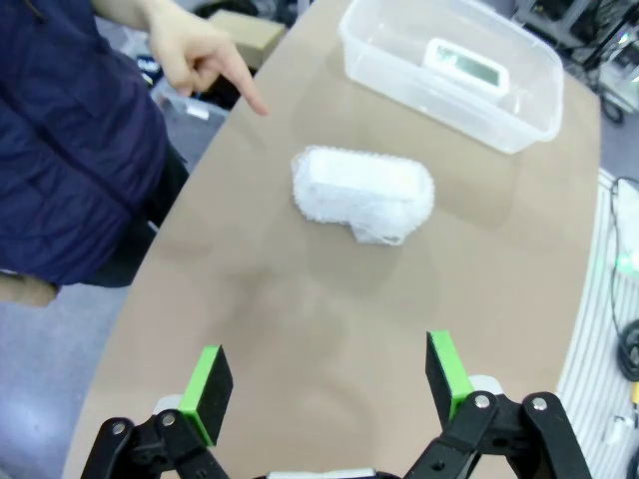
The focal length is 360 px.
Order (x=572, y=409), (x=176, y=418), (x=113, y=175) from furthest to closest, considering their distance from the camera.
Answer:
1. (x=572, y=409)
2. (x=113, y=175)
3. (x=176, y=418)

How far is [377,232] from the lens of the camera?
41.0 centimetres

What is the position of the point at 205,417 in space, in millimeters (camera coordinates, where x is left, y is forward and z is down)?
(39, 106, 57)

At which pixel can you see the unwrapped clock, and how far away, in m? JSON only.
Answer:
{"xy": [462, 63], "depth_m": 0.476}

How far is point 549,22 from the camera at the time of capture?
5.239 ft

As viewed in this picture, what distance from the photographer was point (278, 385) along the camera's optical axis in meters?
0.40

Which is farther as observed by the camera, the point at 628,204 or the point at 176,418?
the point at 628,204

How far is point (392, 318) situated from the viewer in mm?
432

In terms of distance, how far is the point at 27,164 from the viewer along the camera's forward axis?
30.3cm

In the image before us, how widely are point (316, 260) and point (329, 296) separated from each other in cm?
4.7

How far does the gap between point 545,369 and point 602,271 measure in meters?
0.36

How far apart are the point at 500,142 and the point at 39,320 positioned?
177.6 centimetres

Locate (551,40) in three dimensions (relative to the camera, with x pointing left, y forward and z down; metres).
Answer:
(-1.432, 1.684, -1.283)

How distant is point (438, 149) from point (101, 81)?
1.543 ft

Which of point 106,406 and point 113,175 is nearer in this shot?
point 106,406

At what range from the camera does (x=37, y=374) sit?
3.837ft

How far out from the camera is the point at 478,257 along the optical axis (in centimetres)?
45.9

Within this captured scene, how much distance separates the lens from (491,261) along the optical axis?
45.9 cm

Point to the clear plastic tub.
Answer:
(529, 114)
